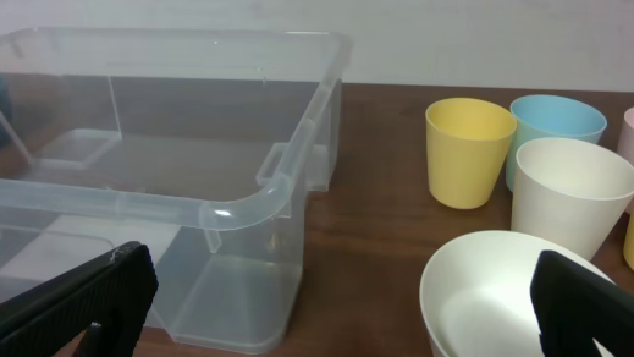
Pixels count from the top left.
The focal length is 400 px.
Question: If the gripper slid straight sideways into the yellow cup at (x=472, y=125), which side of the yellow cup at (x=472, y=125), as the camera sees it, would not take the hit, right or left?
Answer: Right.

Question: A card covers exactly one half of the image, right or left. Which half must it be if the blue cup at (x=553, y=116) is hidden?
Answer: Right.

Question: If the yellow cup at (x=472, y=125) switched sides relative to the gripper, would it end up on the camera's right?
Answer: No.

